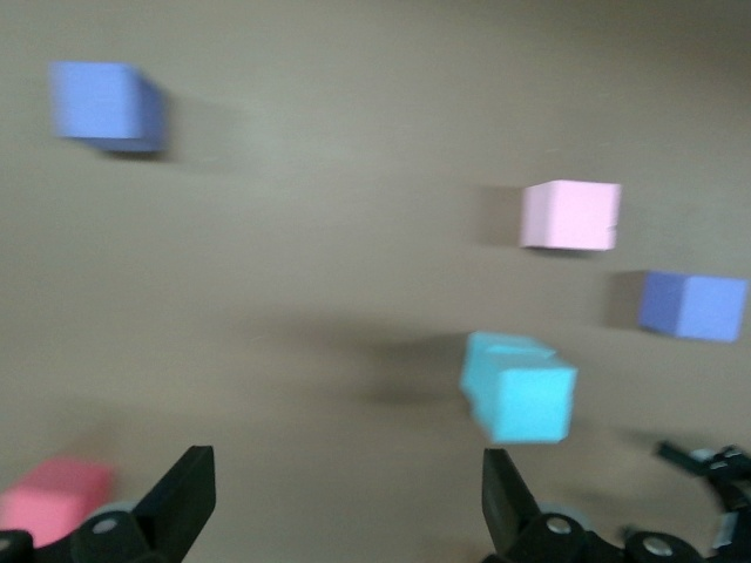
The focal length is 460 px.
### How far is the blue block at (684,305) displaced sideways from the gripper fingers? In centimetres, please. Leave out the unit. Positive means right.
29.7

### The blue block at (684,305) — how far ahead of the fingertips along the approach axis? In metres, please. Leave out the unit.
0.263

